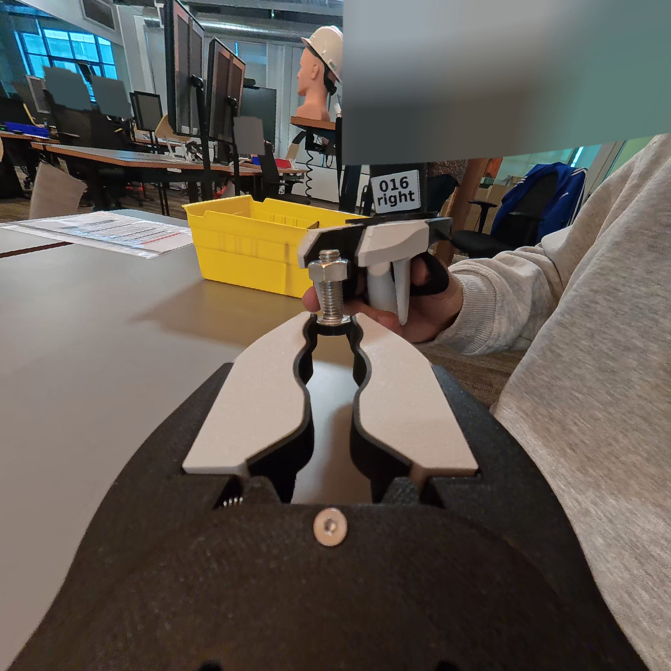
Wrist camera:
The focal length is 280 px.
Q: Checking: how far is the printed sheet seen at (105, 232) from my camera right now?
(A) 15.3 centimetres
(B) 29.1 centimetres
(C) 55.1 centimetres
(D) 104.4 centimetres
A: (C) 55.1 centimetres
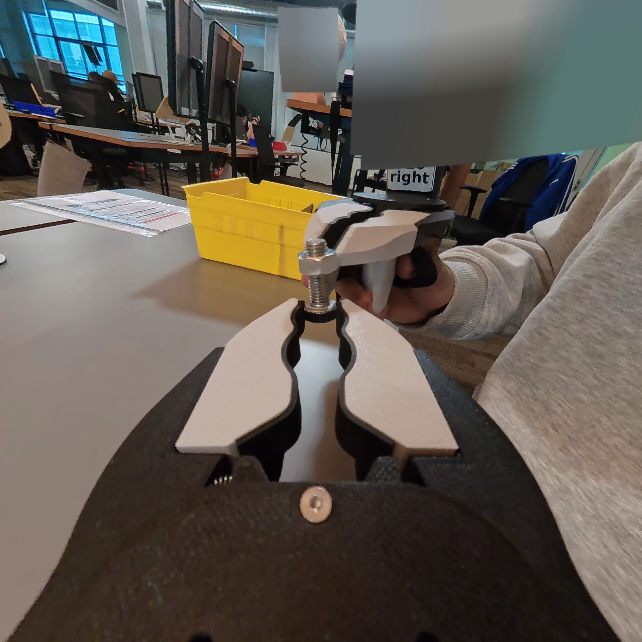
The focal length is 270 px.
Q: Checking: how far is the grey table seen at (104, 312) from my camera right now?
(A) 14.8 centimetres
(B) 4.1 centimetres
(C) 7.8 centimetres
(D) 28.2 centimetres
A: (D) 28.2 centimetres
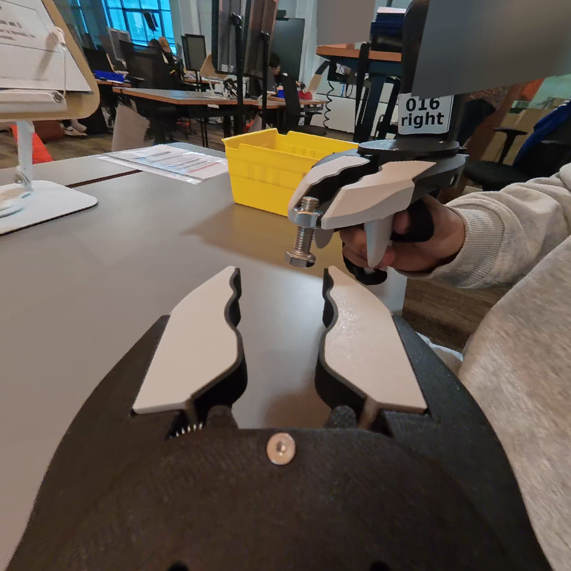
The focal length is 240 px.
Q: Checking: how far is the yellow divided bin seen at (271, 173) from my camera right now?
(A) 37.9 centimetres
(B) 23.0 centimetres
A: (A) 37.9 centimetres
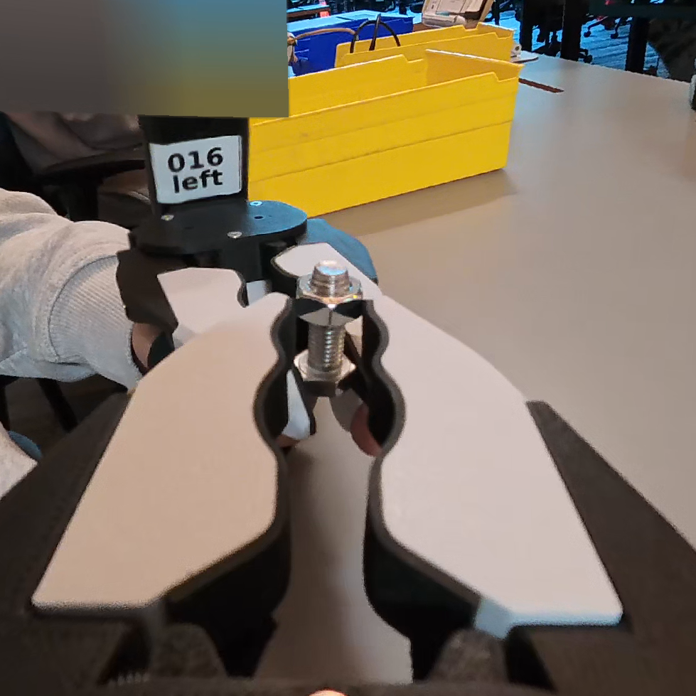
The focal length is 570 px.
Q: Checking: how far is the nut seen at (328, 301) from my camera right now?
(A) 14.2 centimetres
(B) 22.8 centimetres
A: (A) 14.2 centimetres
